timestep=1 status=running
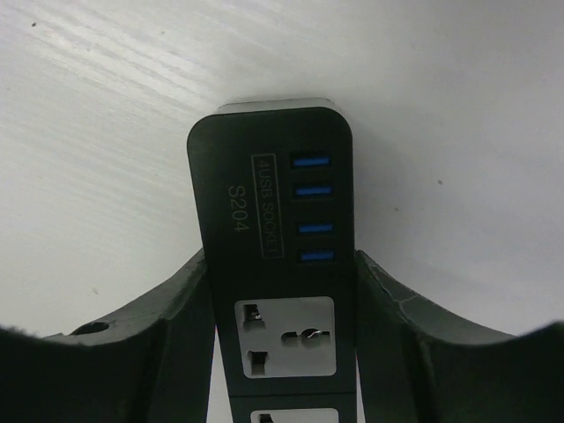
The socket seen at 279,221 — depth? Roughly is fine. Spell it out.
twelve centimetres
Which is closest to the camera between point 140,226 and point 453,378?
point 453,378
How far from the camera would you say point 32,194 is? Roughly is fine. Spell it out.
sixteen centimetres
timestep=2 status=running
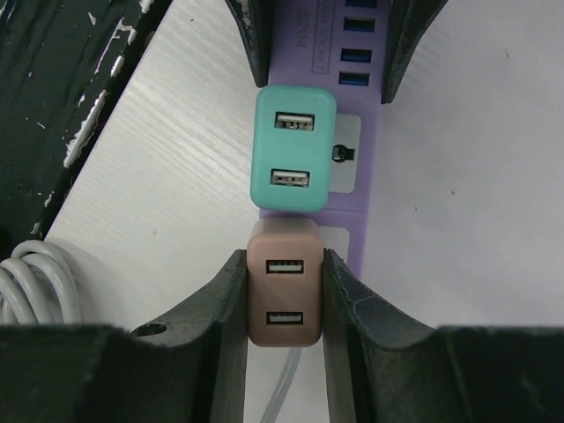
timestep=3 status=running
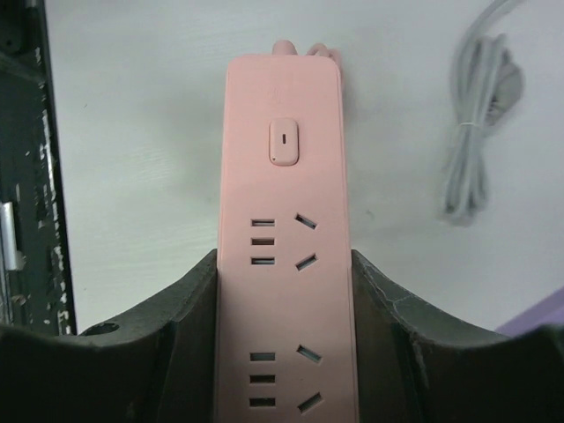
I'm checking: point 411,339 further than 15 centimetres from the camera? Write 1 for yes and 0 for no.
0
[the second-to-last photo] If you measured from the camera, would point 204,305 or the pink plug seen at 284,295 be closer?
point 204,305
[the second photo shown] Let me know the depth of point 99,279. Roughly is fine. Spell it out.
twenty-two centimetres
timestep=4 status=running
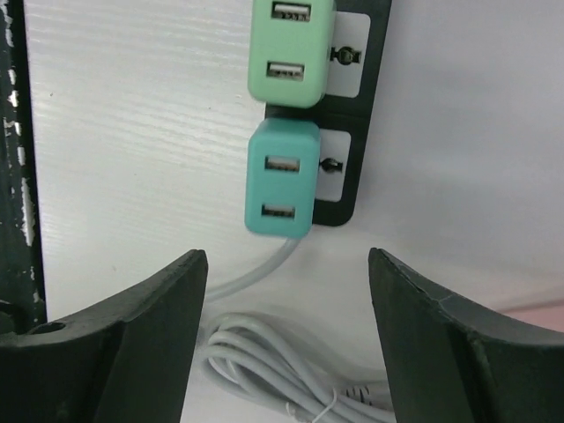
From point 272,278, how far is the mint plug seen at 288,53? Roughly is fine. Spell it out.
fifteen centimetres
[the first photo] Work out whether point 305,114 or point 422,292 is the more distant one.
point 422,292
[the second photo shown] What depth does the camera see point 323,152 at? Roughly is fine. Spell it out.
twelve centimetres
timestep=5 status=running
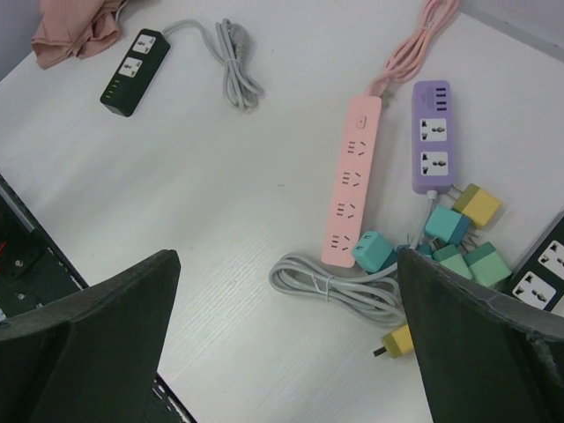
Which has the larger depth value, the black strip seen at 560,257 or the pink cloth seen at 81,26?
the pink cloth
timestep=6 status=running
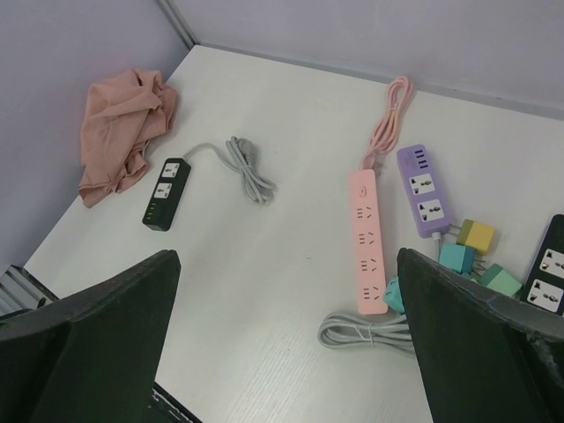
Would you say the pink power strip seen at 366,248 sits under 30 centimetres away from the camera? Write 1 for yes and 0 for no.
0
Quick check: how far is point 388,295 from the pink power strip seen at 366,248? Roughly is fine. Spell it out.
eight centimetres
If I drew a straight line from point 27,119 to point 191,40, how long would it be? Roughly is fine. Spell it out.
forty-six centimetres
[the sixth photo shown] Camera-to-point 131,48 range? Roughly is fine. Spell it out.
ninety-four centimetres
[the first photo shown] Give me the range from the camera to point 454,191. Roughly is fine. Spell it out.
sixteen centimetres
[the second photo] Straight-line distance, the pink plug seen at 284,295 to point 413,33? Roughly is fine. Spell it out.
ten centimetres
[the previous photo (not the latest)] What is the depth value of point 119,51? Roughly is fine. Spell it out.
seventy-one centimetres
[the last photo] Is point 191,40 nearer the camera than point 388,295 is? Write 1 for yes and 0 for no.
0
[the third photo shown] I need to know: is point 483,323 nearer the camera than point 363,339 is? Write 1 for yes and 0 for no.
0
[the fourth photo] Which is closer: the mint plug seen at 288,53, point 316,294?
the mint plug seen at 288,53
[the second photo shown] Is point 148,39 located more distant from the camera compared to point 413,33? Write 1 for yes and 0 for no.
1
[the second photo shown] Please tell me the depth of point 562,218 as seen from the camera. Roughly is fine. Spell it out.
nineteen centimetres
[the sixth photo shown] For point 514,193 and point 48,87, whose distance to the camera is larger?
point 48,87
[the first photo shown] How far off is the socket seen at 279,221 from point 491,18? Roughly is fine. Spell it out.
ten centimetres
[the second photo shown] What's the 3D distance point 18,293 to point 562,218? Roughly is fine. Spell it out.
twenty-eight centimetres
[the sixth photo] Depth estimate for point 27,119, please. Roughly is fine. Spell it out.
eighty-one centimetres
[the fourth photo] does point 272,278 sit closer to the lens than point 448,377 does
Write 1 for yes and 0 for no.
0
